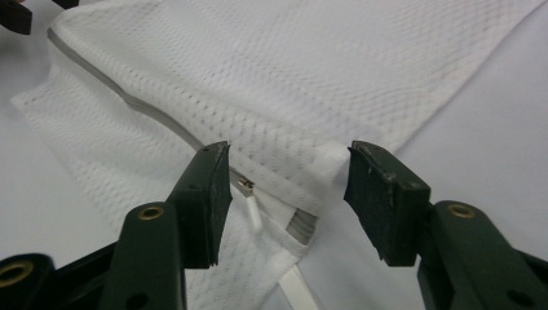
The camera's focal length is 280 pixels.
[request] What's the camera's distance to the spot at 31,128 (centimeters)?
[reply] 24.1 cm
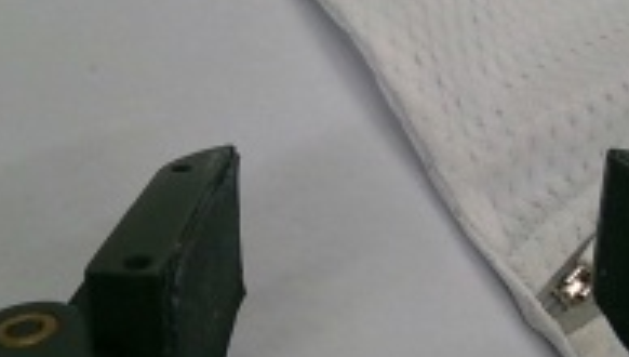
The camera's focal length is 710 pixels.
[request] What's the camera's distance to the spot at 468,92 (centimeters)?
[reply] 17.9 cm
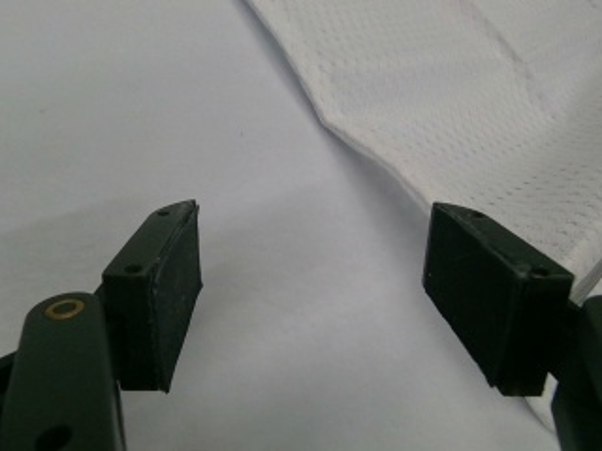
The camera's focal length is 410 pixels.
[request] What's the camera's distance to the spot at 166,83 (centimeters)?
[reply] 15.8 cm
